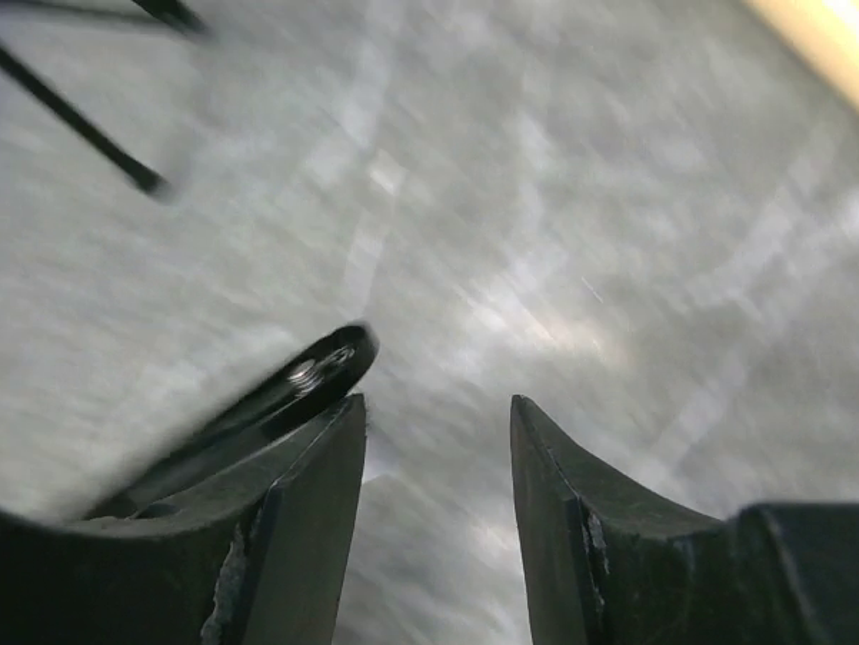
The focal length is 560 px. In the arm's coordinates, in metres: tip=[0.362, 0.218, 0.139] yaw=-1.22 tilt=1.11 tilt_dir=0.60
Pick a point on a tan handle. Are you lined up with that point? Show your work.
Tan handle: at (849, 39)
Where the gripper would land if lowered vertically: (571, 422)
Error right in the image ≈ 0.119 m
Error up in the image ≈ 0.139 m
Image right, in the arm's axes = (cos(yaw), sin(yaw)) = (cos(-1.22), sin(-1.22)) = (0.344, -0.939)
Image up, in the arm's axes = (-sin(yaw), cos(yaw)) = (0.939, 0.344)
Move = error right × image right + error up × image up = 0.119 × (0.344, -0.939) + 0.139 × (0.939, 0.344) = (0.171, -0.064) m
Target = tip + move = (0.362, 0.218) + (0.171, -0.064) = (0.533, 0.154) m
Length of the move = √(0.171² + (-0.064)²) = 0.183 m
Lined up (within 0.02 m)? 0.183 ≥ 0.02, so no
